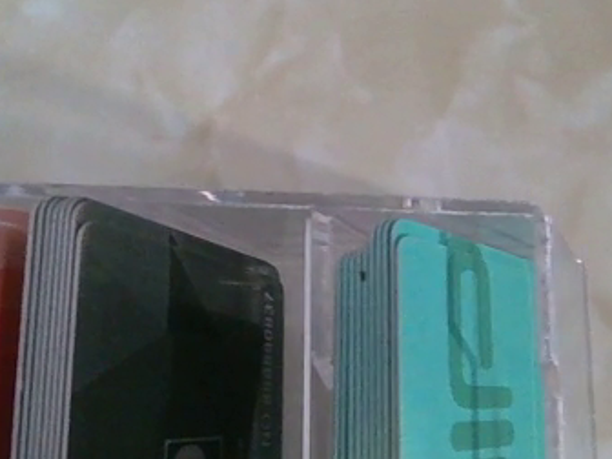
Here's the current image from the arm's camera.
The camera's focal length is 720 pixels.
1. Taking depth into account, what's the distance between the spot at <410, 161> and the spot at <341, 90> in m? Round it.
0.02
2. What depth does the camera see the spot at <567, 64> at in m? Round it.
0.16
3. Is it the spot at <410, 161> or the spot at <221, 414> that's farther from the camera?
spot at <410, 161>
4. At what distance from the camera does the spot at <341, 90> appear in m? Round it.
0.16
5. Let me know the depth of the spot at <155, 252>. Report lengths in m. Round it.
0.10
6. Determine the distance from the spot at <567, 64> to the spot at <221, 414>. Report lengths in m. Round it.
0.11
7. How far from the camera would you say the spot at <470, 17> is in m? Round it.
0.16
